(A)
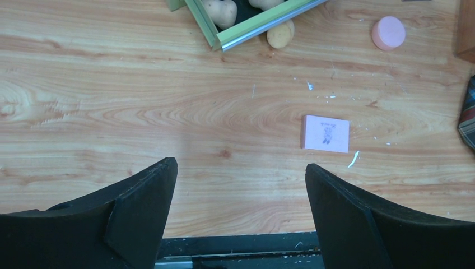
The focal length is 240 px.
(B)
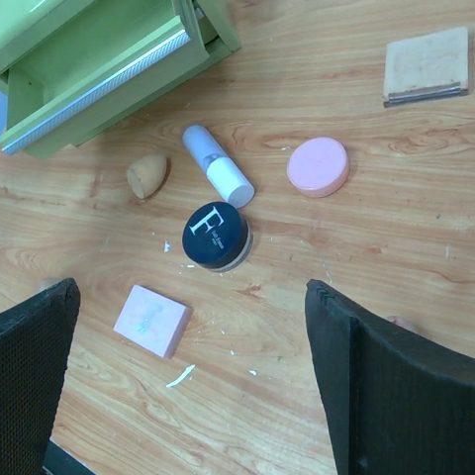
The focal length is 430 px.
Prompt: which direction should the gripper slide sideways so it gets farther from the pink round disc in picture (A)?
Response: left

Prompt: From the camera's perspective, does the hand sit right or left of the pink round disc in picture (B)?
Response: left

